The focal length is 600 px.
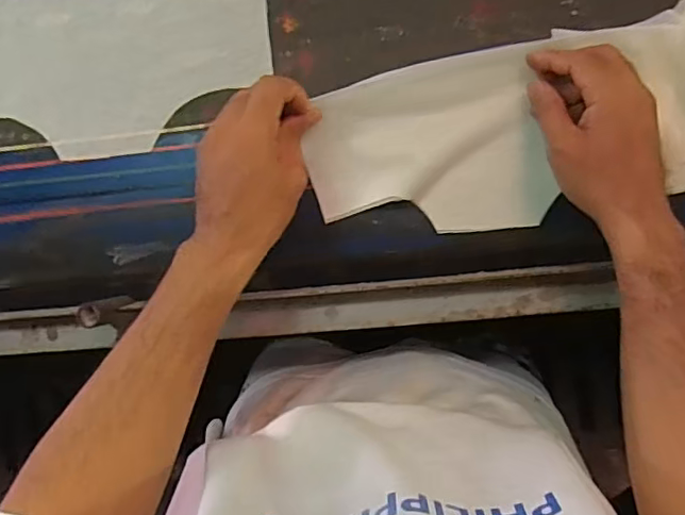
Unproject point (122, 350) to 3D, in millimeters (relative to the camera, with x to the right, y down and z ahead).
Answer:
(-148, 63, 402)

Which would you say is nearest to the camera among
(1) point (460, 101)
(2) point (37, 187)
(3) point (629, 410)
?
(3) point (629, 410)

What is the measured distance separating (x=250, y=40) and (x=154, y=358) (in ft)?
0.898

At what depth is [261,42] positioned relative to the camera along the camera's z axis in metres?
0.499

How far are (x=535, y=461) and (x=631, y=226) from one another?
0.168m

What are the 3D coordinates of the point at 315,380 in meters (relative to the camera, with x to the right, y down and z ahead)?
(-0.027, 0.121, 0.588)

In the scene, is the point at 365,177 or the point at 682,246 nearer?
the point at 682,246

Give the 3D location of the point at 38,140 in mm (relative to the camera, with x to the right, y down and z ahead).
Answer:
(-270, -103, 529)

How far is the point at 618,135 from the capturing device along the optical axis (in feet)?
1.313

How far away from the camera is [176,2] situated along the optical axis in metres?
0.503

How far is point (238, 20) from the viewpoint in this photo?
498 millimetres

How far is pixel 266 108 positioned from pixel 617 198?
0.247 meters

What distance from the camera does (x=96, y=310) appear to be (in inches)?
19.13

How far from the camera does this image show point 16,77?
1.731 feet

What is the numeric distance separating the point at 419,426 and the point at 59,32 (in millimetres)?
446

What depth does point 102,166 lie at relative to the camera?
0.527 meters

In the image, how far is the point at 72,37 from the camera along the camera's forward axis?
0.517 meters

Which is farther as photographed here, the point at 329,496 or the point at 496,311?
the point at 496,311

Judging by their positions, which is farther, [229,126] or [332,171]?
[332,171]

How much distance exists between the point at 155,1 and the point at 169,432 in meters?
0.352

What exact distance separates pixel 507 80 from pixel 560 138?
76 mm

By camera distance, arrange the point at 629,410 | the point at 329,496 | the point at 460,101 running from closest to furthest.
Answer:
the point at 329,496, the point at 629,410, the point at 460,101

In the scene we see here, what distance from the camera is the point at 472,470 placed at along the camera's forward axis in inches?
14.33
